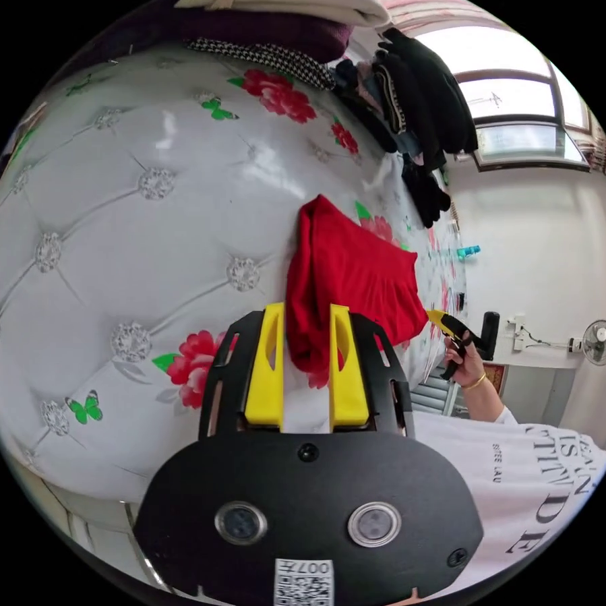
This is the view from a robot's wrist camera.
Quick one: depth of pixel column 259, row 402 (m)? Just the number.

0.065

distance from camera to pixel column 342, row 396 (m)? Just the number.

0.067

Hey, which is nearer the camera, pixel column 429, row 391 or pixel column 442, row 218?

pixel column 442, row 218

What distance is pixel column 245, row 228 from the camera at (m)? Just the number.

0.166

